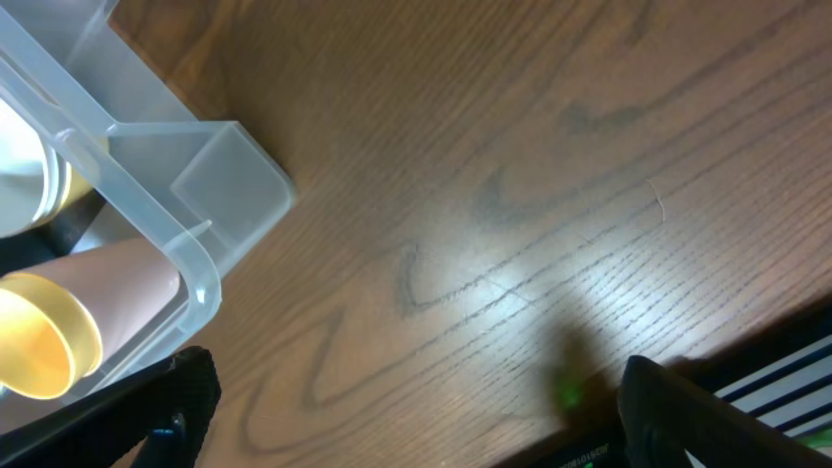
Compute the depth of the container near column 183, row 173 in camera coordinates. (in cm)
Depth: 30.0 cm.

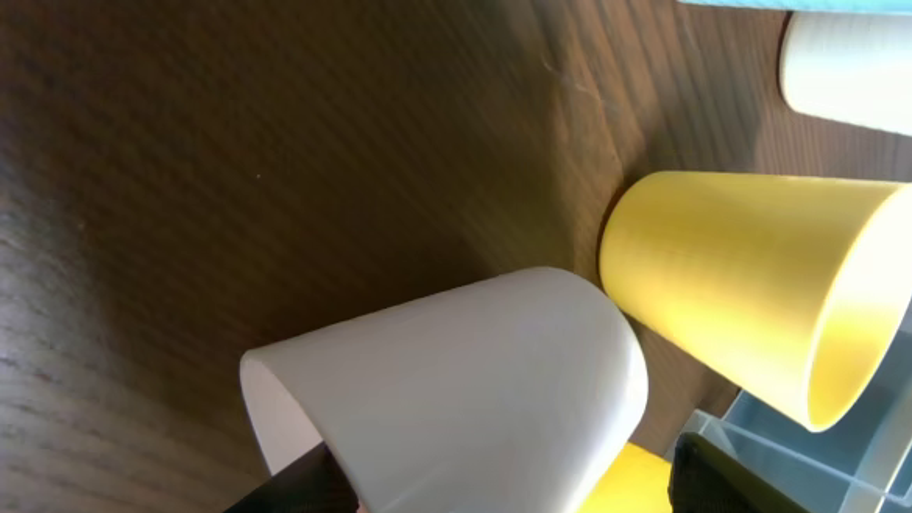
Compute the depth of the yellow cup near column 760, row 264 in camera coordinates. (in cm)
Depth: 13.7 cm.

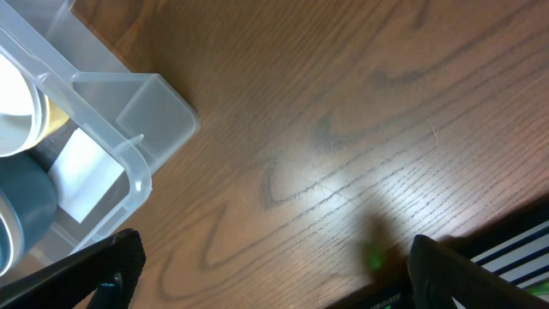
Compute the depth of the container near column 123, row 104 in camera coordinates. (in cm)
Depth: 29.5 cm.

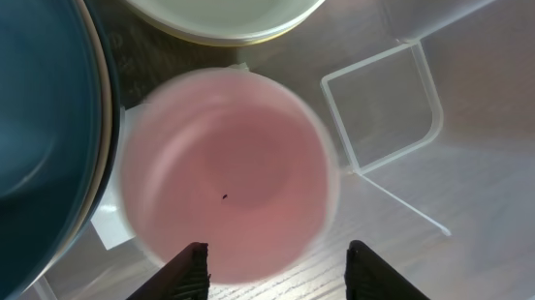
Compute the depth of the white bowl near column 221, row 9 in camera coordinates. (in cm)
Depth: 17.1 cm.

